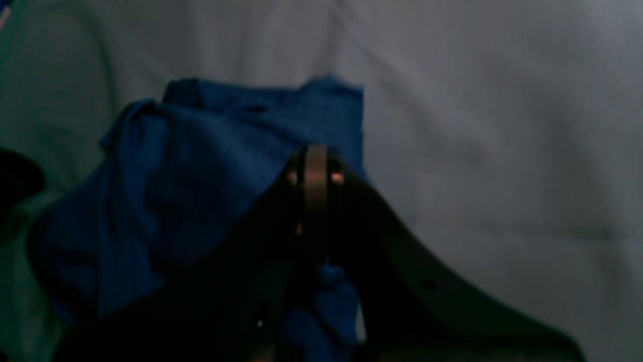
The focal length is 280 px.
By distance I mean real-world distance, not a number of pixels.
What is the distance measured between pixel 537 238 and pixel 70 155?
0.382 meters

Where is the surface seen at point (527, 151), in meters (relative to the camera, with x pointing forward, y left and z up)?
(0.176, -0.131, 0.020)

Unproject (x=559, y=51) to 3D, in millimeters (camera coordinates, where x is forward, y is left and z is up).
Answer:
(183, -160, 88)

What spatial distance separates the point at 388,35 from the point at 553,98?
121 mm

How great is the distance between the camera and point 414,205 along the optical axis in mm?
182

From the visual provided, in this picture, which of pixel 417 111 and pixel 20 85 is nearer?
pixel 417 111

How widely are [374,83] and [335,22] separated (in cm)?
6.5

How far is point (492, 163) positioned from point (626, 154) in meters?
0.076

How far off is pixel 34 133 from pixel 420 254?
38.0 cm

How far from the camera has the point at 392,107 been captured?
0.200 meters

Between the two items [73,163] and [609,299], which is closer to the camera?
[609,299]

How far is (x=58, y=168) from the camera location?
10.03 inches

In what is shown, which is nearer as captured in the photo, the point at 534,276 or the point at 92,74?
the point at 534,276

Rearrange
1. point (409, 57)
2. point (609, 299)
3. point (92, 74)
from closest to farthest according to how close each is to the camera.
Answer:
point (609, 299) < point (409, 57) < point (92, 74)

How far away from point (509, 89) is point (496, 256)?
0.366 feet

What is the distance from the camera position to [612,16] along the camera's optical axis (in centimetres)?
18.1

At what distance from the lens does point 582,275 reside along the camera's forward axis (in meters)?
0.157

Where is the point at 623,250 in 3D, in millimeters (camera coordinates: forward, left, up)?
(156, -174, -40)

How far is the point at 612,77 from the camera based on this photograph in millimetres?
174

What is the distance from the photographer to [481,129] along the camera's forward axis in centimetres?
18.4

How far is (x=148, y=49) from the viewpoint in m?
0.265

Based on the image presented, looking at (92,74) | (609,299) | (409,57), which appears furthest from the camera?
(92,74)

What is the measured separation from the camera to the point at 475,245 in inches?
6.72
